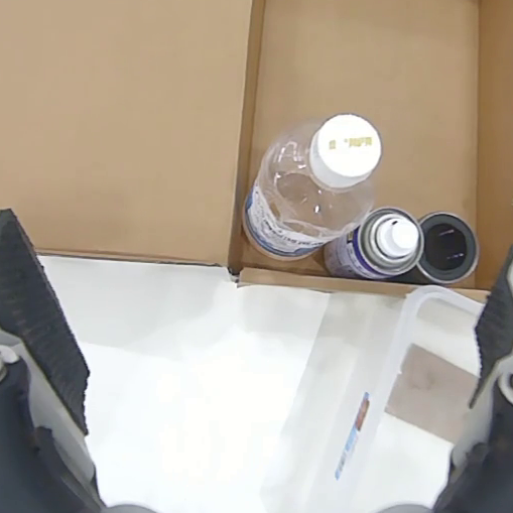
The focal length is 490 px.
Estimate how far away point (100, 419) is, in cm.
35.4
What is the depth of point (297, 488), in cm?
36.8
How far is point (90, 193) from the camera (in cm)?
32.6
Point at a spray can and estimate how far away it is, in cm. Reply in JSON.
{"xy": [382, 247], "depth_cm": 29.5}
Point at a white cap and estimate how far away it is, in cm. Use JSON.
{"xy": [342, 154], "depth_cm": 21.2}
